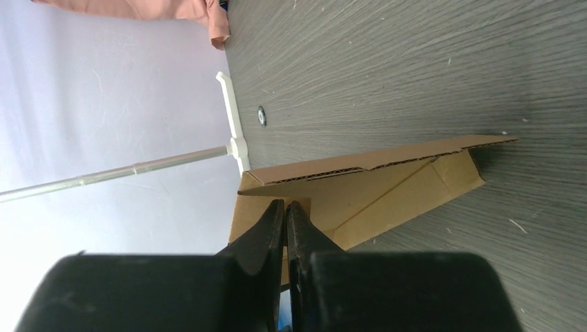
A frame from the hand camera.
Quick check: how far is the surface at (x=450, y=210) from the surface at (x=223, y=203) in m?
0.686 m

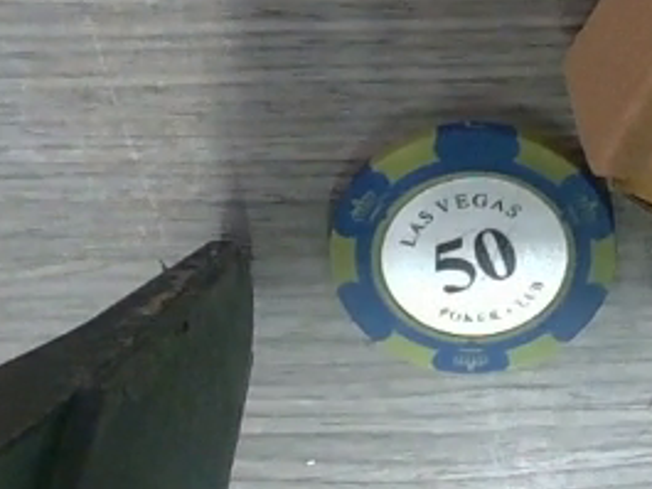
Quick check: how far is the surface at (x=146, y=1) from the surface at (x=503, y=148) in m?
0.049 m

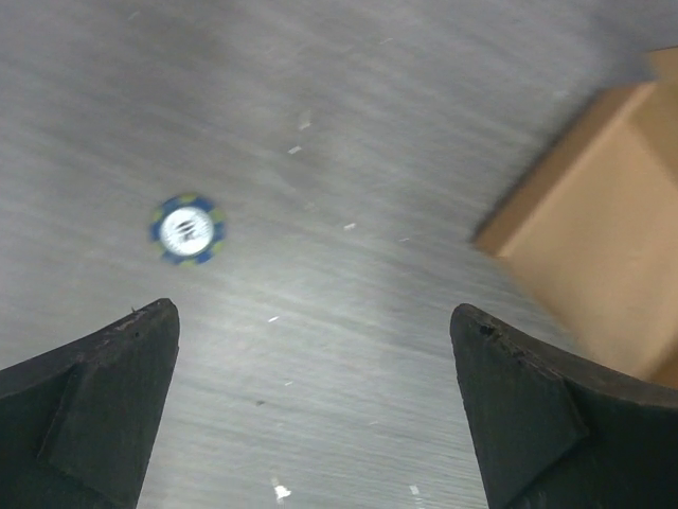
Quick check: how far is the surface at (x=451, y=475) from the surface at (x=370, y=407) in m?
0.092 m

